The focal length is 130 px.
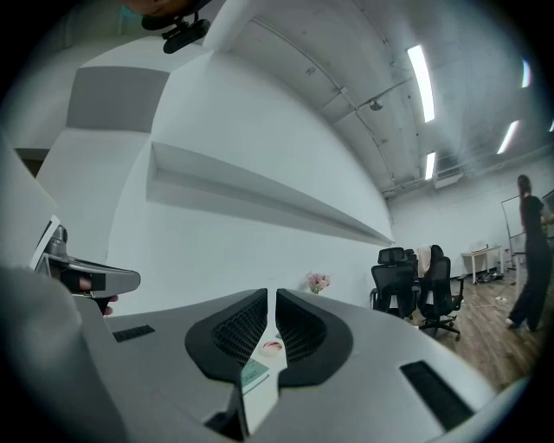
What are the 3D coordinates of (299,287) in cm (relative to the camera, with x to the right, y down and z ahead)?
(15.0, 38.0, 72.6)

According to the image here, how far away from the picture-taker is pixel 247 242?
1.932 ft

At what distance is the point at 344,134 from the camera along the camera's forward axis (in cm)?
183.7

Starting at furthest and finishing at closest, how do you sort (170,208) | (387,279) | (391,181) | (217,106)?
1. (391,181)
2. (387,279)
3. (217,106)
4. (170,208)

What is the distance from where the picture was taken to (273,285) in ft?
2.063

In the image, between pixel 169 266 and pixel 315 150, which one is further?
pixel 315 150

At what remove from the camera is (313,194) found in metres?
0.727

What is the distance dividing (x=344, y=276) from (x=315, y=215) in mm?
659

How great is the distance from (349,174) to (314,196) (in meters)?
0.992

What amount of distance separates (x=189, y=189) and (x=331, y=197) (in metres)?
0.861

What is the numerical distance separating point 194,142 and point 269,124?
480mm

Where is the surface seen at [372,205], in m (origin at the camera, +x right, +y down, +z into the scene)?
(1.633, -0.305, 1.852)

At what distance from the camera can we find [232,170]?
0.478 meters

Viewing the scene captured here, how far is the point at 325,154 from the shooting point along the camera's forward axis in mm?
1035

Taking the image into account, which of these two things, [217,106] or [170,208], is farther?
[217,106]

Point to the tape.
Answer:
[273,347]

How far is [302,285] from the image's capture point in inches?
29.42

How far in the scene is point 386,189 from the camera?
327.6 centimetres
